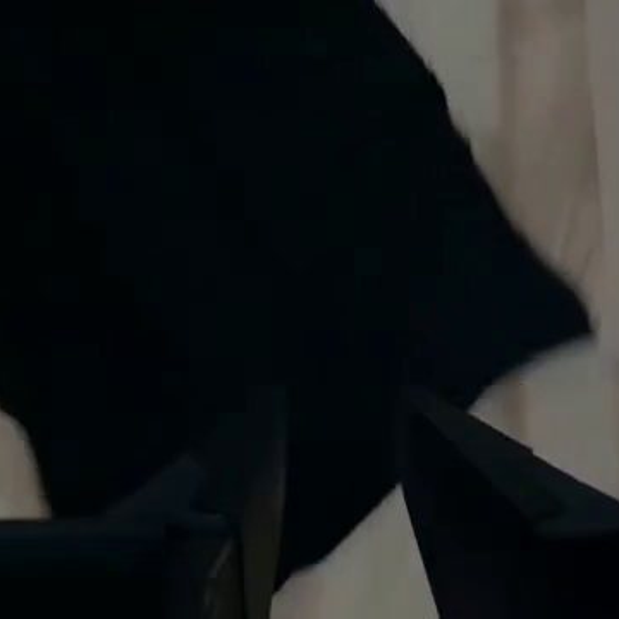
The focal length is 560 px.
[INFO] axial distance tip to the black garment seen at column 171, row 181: 17 cm
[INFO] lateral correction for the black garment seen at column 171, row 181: left
